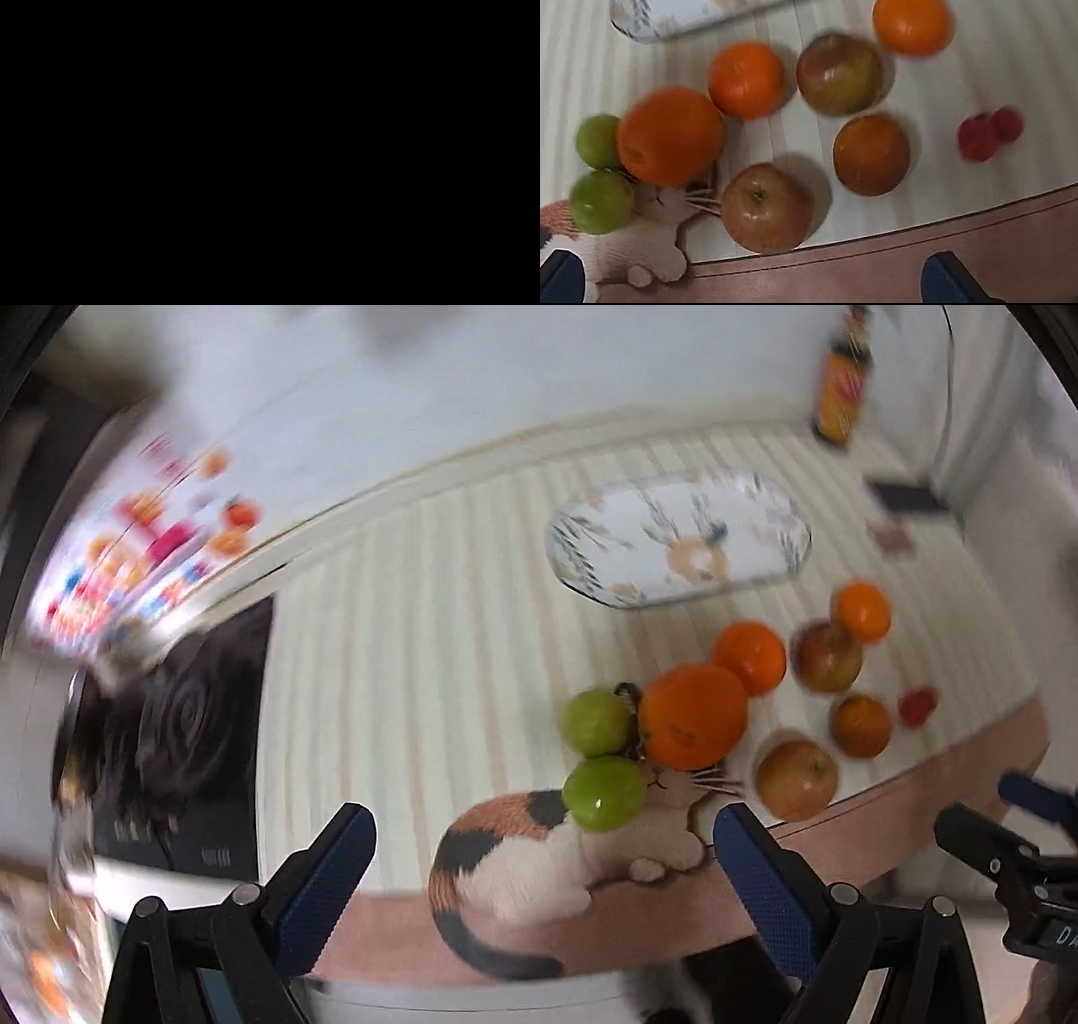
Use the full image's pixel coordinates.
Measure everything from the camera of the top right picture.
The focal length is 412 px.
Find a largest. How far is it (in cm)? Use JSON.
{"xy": [671, 136], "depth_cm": 30.2}
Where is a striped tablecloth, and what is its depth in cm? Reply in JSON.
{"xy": [1054, 30], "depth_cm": 28.7}
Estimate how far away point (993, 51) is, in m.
0.302
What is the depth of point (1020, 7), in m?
0.305
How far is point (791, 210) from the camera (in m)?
0.269
